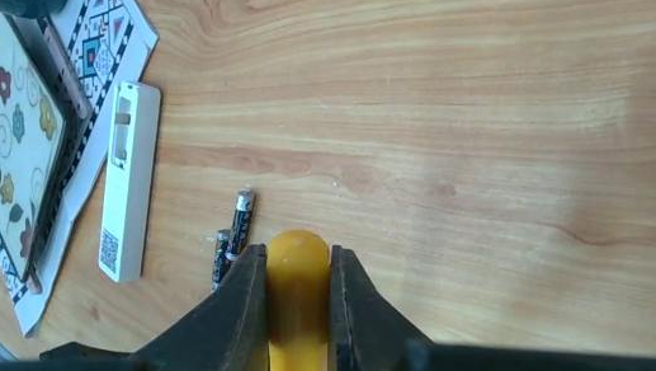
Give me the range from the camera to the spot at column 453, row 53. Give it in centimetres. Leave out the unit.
23.2
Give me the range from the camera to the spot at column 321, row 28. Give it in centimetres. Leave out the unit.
28.1
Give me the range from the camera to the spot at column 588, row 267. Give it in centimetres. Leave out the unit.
20.0
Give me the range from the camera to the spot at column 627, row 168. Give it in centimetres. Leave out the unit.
19.0
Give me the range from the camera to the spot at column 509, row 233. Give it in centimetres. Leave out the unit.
21.9
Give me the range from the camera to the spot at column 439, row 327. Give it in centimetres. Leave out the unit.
24.1
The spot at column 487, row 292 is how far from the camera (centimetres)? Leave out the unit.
22.5
